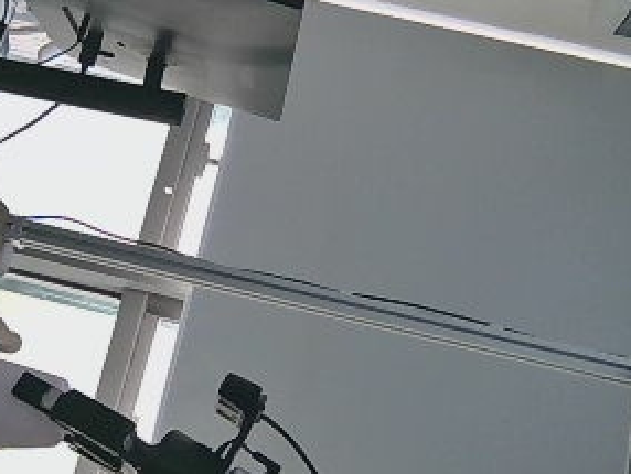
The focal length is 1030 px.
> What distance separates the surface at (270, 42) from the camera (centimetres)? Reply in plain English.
The range from the camera to the surface at (270, 42) is 110 centimetres.
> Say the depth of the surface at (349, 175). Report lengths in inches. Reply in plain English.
The surface at (349, 175) is at a depth of 114 inches.
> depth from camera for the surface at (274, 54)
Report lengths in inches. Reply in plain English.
From where the picture was taken, the surface at (274, 54) is about 45 inches away.
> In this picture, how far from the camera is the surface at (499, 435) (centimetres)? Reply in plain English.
In camera coordinates, the surface at (499, 435) has a depth of 267 centimetres.
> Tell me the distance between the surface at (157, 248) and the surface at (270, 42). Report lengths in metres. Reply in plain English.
From the surface at (157, 248) to the surface at (270, 42) it is 0.42 metres.
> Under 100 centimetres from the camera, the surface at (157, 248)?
No.
